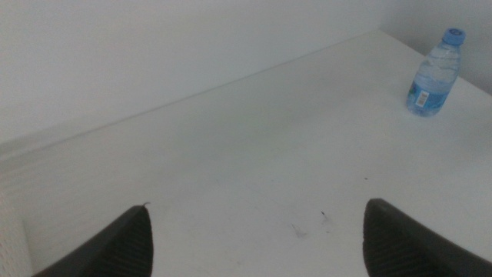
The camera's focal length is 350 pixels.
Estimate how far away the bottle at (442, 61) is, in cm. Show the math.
Physical span ~ 16.4 cm
Edges: (417, 114), (459, 29)
Span in pixels = sqrt((459 - 417)**2 + (114 - 29)**2) = 95 px
Distance = focal length * physical span / span in pixels = 350 * 16.4 / 95 = 60.4 cm
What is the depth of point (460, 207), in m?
0.530
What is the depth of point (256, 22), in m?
0.686
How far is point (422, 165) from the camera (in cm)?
58.8
